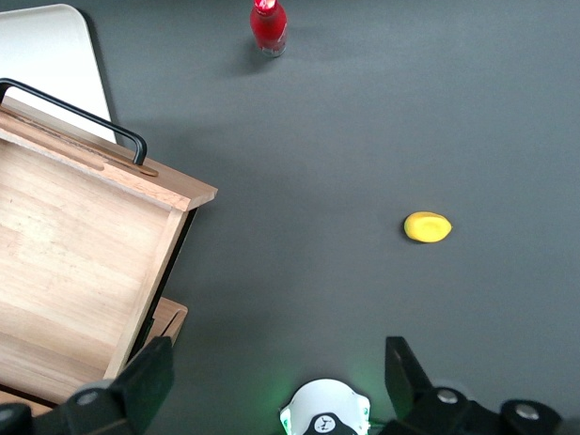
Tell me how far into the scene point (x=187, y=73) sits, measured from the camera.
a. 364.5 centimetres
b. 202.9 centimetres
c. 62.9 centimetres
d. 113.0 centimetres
c
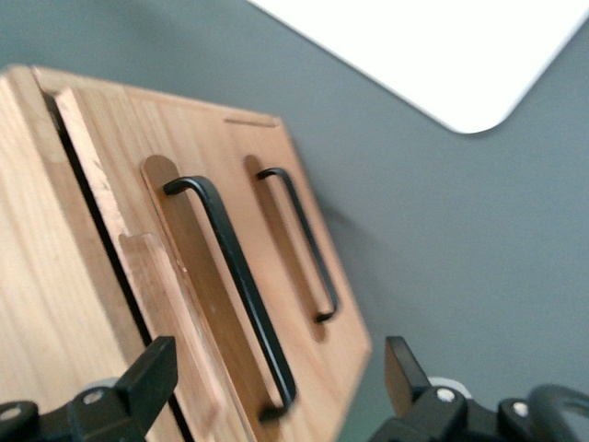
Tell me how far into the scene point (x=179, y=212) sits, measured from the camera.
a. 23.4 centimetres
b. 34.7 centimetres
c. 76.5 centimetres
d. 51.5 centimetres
a
